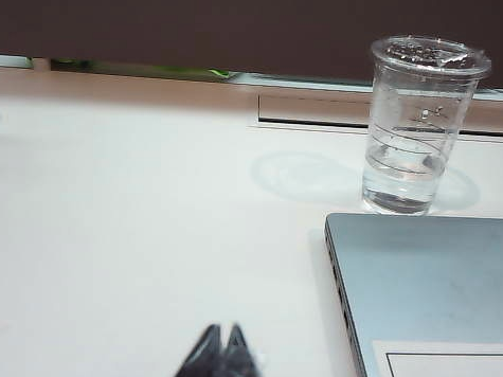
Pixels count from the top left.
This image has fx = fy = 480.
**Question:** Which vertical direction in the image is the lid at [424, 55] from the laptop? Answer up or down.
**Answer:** up

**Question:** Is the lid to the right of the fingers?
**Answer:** Yep.

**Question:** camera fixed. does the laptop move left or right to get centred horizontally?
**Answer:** left

